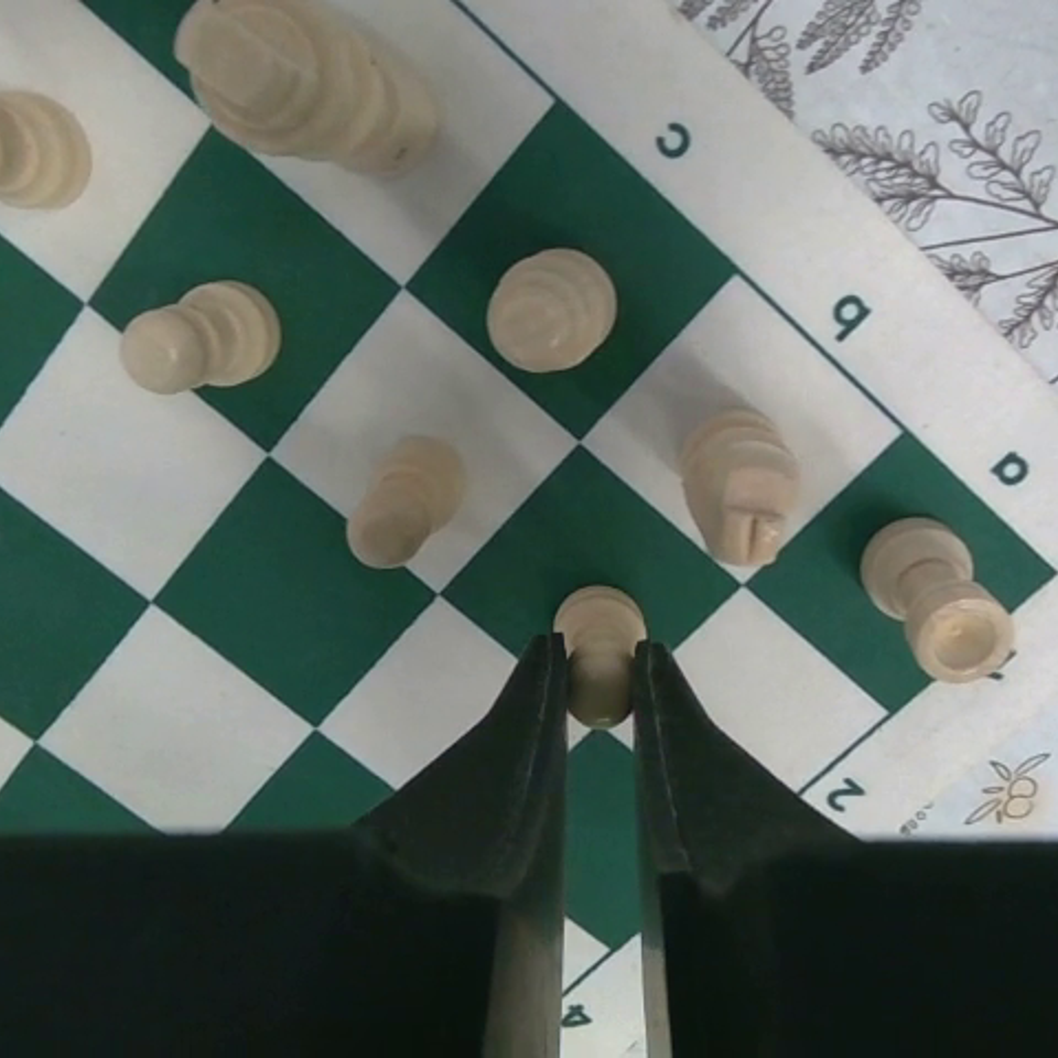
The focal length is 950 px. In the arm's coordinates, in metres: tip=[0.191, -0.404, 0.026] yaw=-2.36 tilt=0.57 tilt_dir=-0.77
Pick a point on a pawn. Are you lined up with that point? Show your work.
Pawn: pixel (3, 144)
Going straight down, the gripper lands at: (610, 633)
Error right in the picture ≈ -0.084 m
Error up in the picture ≈ 0.076 m
Picture right, in the arm's axes = (cos(yaw), sin(yaw)) = (cos(-2.36), sin(-2.36)) = (-0.710, -0.704)
Picture up, in the arm's axes = (-sin(yaw), cos(yaw)) = (0.704, -0.710)
Move = error right × picture right + error up × picture up = -0.084 × (-0.710, -0.704) + 0.076 × (0.704, -0.710) = (0.113, 0.005) m
New position = tip + move = (0.191, -0.404) + (0.113, 0.005) = (0.304, -0.399) m
Distance to move = √(0.113² + 0.005²) = 0.113 m
Lined up (within 0.02 m)? 0.113 ≥ 0.02, so no
